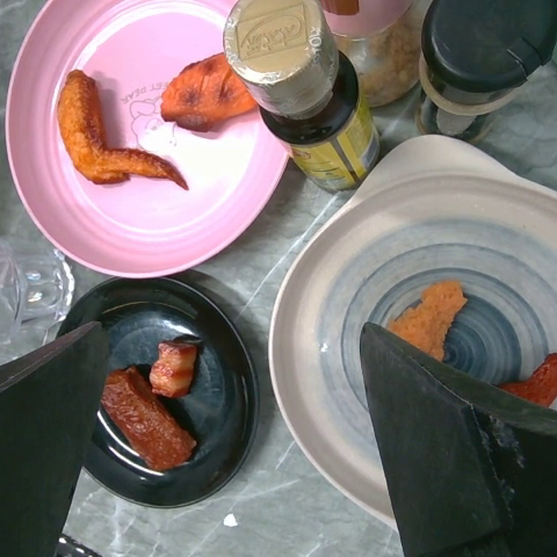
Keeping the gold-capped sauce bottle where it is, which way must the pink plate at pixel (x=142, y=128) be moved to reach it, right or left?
right
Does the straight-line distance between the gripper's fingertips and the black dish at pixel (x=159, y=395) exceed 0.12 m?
yes
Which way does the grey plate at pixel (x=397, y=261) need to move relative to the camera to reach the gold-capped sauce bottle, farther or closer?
closer
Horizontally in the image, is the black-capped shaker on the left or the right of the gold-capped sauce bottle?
right
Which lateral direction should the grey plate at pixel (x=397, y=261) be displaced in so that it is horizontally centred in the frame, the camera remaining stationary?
left
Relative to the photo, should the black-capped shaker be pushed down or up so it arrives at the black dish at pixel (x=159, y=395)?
down
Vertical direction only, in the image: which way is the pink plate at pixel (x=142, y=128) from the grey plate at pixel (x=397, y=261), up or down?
up
